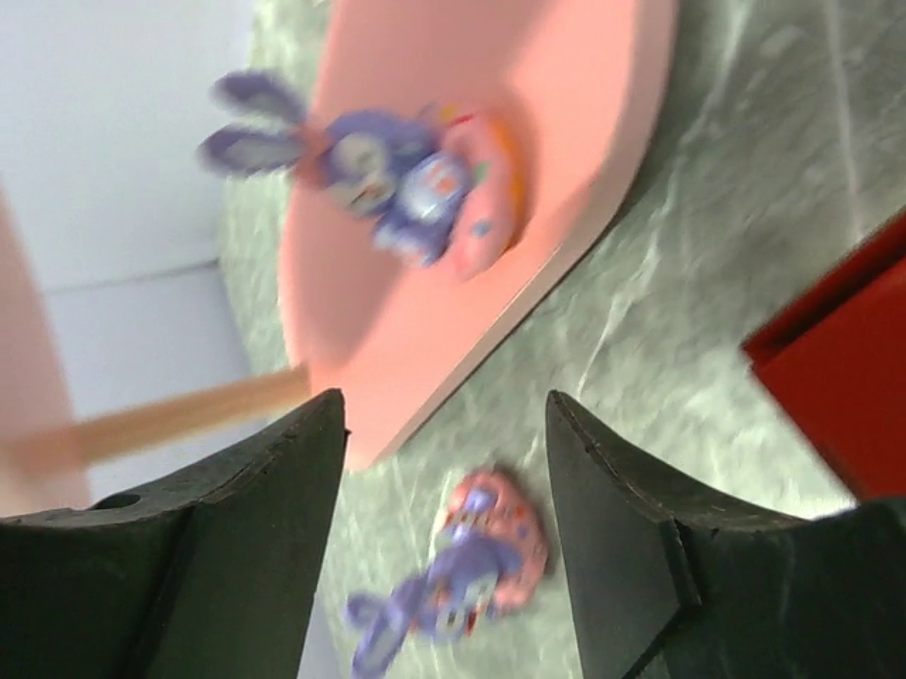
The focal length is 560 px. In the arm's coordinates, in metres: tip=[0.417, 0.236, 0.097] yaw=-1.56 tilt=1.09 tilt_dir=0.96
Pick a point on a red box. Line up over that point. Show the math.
Red box: pixel (828, 357)
Going straight down, the gripper lands at: (646, 349)
Gap right in the picture ≈ 0.066 m
Gap up in the picture ≈ 0.023 m
Picture right, in the arm's axes = (cos(yaw), sin(yaw)) = (cos(-1.56), sin(-1.56)) = (0.011, -1.000)
Picture up, in the arm's axes = (-sin(yaw), cos(yaw)) = (1.000, 0.011)
Move = gap right × picture right + gap up × picture up = 0.066 × (0.011, -1.000) + 0.023 × (1.000, 0.011) = (0.024, -0.066) m
New position = tip + move = (0.417, 0.236) + (0.024, -0.066) = (0.441, 0.170) m
Distance to move = √(0.024² + (-0.066)²) = 0.070 m
Lined up before moving (within 0.02 m)? 0.070 ≥ 0.02, so no
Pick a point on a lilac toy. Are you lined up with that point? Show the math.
Lilac toy: pixel (486, 572)
Going straight down, the gripper lands at: (646, 349)
Gap right in the picture ≈ -0.039 m
Gap up in the picture ≈ -0.106 m
Picture right, in the arm's axes = (cos(yaw), sin(yaw)) = (cos(-1.56), sin(-1.56)) = (0.011, -1.000)
Picture up, in the arm's axes = (-sin(yaw), cos(yaw)) = (1.000, 0.011)
Move = gap right × picture right + gap up × picture up = -0.039 × (0.011, -1.000) + (-0.106) × (1.000, 0.011) = (-0.106, 0.038) m
New position = tip + move = (0.417, 0.236) + (-0.106, 0.038) = (0.311, 0.274) m
Distance to move = √((-0.106)² + 0.038²) = 0.113 m
Lined up (within 0.02 m)? 0.113 ≥ 0.02, so no
